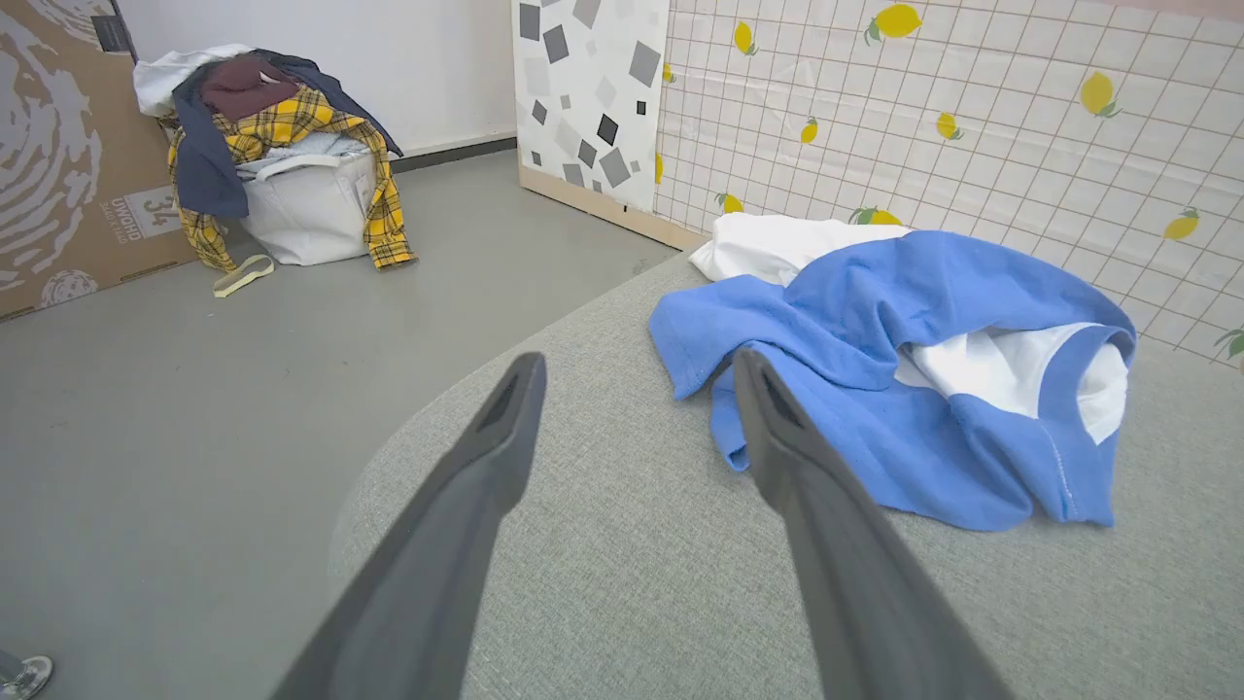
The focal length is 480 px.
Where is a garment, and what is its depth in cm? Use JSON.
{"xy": [876, 389], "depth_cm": 27.3}
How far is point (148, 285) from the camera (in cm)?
104.7
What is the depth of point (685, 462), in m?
0.25
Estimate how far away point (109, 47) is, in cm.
84.4
